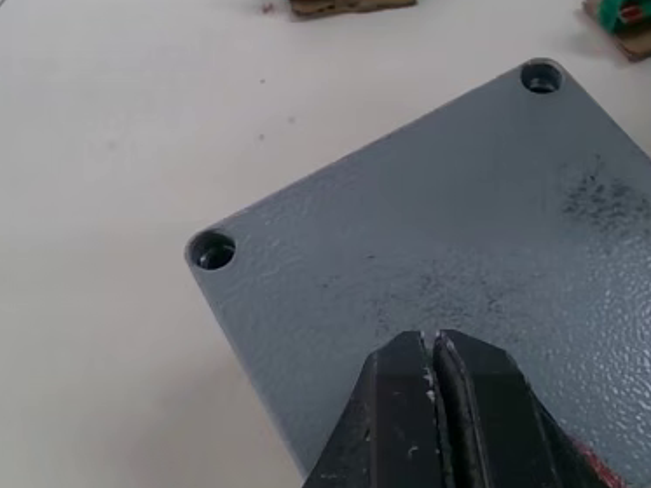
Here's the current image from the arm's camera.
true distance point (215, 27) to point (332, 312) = 15.2 cm
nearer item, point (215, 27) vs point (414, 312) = Point (414, 312)
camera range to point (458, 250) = 11.6 cm
